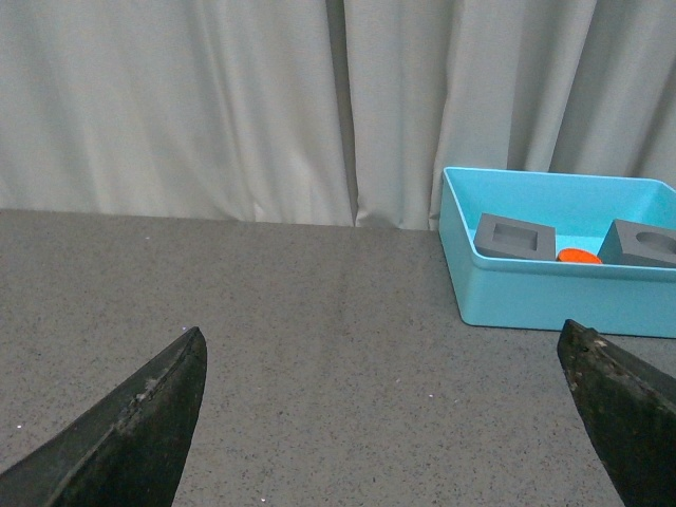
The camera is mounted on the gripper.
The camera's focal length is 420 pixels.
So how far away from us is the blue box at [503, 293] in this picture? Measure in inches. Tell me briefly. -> Depth: 17.9 inches.
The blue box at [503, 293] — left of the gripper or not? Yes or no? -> no
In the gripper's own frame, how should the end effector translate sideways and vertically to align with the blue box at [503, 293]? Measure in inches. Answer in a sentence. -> Shift 6.7 inches right and 7.5 inches down.
